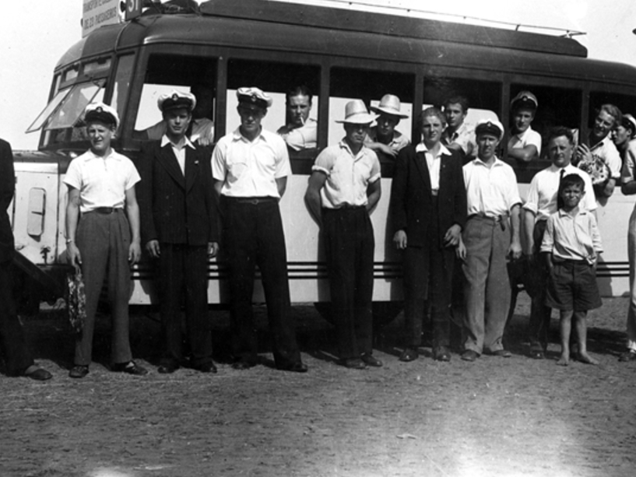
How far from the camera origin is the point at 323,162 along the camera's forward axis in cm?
749

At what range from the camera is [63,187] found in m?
7.39

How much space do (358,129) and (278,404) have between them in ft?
7.93

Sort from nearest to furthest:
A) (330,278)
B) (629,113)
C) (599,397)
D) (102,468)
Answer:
1. (102,468)
2. (599,397)
3. (330,278)
4. (629,113)

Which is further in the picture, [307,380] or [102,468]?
[307,380]

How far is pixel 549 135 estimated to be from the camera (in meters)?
8.64

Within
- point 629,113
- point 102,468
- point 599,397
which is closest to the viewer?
point 102,468

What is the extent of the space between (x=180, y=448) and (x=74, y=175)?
259 centimetres

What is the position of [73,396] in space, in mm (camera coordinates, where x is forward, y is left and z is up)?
(6127, 1514, -979)

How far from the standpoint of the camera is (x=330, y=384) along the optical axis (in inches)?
264

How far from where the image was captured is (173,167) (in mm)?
7032

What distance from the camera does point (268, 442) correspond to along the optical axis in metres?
4.98

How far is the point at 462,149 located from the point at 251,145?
1.90 meters

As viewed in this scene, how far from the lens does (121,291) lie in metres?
6.86

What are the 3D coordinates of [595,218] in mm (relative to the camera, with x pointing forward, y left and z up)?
(8090, -2281, 166)

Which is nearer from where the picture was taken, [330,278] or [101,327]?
[330,278]

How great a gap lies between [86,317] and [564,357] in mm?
3694

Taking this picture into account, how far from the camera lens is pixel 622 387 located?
6.75 meters

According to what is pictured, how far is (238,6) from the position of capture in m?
7.94

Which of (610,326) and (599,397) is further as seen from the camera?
(610,326)

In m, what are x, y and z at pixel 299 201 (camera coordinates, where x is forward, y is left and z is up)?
(7.86, 0.15, 0.29)

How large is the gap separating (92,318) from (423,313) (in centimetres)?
270

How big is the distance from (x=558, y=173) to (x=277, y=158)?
242cm
